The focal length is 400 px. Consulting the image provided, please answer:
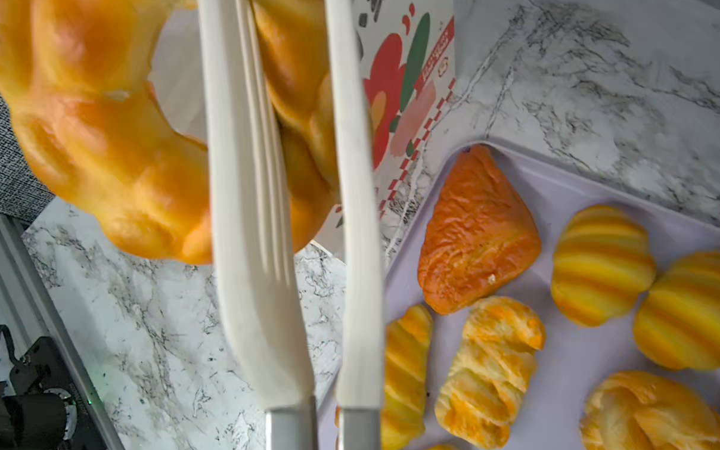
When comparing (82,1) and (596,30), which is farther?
(596,30)

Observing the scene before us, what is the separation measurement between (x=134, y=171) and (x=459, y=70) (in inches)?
15.51

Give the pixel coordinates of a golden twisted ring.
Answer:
(77,95)

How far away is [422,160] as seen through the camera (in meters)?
0.422

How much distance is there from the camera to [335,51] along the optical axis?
0.270ft

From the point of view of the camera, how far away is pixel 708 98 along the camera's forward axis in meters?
0.371

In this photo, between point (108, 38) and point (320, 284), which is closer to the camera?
point (108, 38)

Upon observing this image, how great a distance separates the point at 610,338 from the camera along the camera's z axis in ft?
1.092

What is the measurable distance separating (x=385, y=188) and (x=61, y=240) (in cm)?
45.4

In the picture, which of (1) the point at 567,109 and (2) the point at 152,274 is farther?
(2) the point at 152,274

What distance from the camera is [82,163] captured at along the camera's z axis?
106mm

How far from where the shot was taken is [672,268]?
0.319 meters

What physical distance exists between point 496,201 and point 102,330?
1.532 ft

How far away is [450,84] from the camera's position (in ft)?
1.376

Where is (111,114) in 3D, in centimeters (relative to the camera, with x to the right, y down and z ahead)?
(-6.7, -2.7, 10.5)

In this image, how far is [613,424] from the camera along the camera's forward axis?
0.276 m

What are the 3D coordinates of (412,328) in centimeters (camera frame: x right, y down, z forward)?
(4.4, 8.6, 34.9)

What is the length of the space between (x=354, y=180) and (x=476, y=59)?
0.409m
